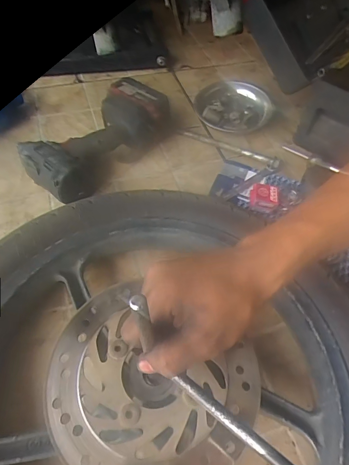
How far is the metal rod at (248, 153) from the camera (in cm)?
58.9
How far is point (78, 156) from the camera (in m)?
0.498
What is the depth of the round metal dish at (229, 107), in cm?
62.9
